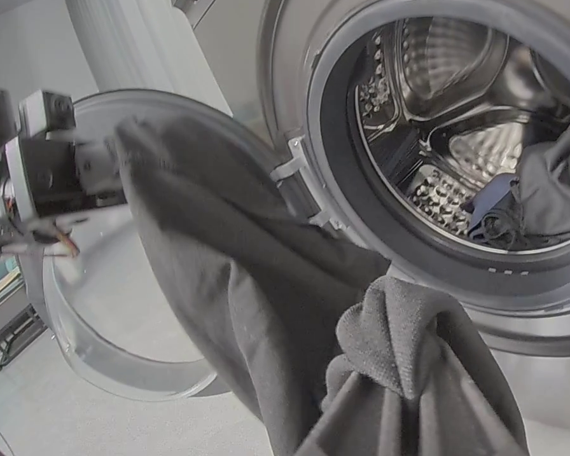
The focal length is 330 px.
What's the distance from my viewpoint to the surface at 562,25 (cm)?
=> 11.0
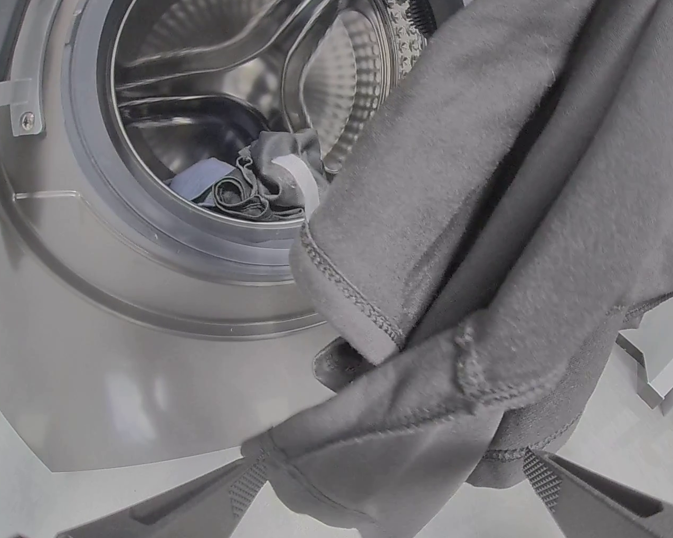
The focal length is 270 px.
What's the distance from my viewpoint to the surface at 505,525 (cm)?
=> 28.8
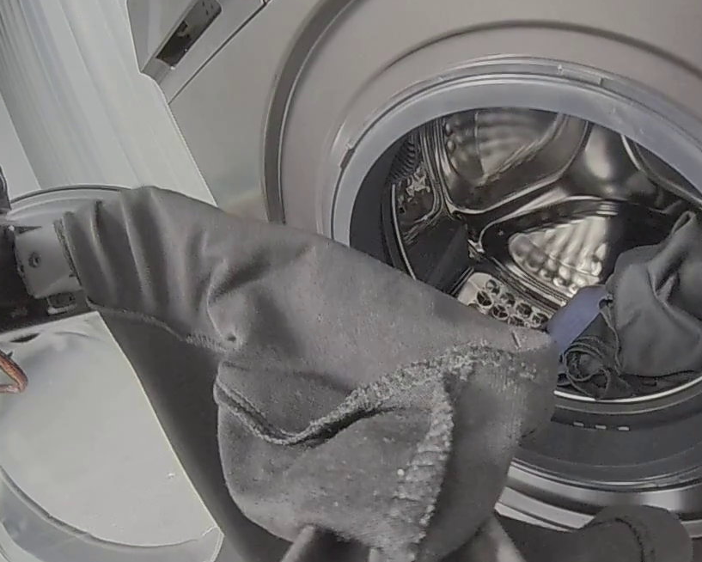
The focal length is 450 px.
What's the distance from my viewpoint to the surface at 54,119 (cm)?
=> 241.1
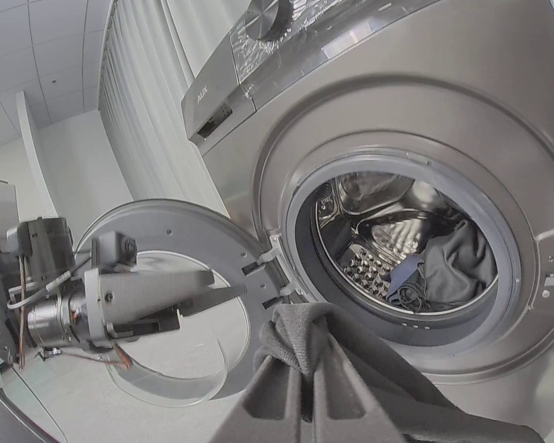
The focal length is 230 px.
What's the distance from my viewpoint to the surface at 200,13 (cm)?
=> 88.3
